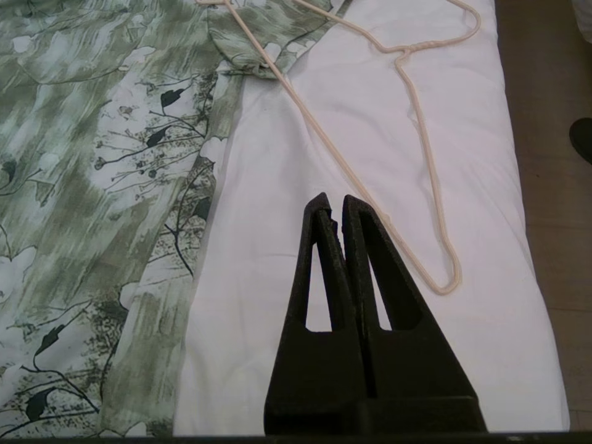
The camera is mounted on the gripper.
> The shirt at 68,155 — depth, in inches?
12.6 inches.
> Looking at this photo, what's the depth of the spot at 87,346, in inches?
9.9 inches.
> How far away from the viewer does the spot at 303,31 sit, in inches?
14.5 inches.
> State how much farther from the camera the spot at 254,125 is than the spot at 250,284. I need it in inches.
2.3 inches.
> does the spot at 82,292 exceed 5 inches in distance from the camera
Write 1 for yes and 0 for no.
1
